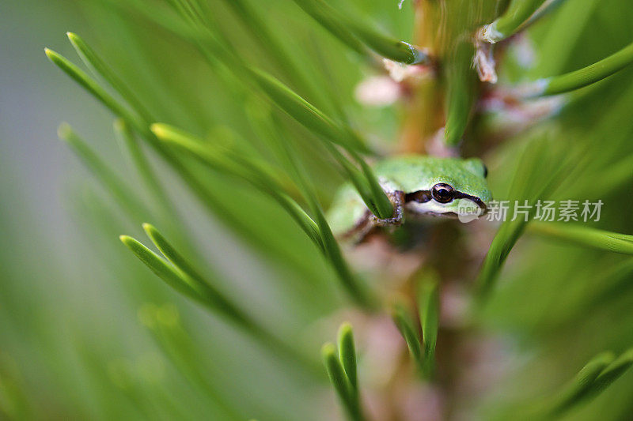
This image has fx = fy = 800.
Q: What's the spatial distance between the point at column 448, row 30 and the green tree frog at column 415, row 193 in millimeters? A rough figure will do.
A: Approx. 32 millimeters.
Q: From this vantage point, how far off is the green pine needle at column 429, row 321 in millimeters? A rough figure will do.
A: Approx. 129 millimeters.
Q: If I'm looking through this camera, how far away is the green tree frog in millimeters? A rough figure will do.
A: Approx. 153 millimeters.
Q: Need depth of the point at column 448, row 30 from the camera. In millimeters, please. A rough figure will do.
A: Approx. 140 millimeters.
Q: Depth estimate for the point at column 19, row 267, please. In millimeters, please. A rough figure will do.
A: Approx. 197 millimeters.
Q: how about the point at column 354, row 1, is it farther than 100 millimeters from the camera
True or false?
A: True.
Q: What is the distance between the camera and the point at column 56, row 343 in millimeters? A rough figure will do.
A: Approx. 187 millimeters.
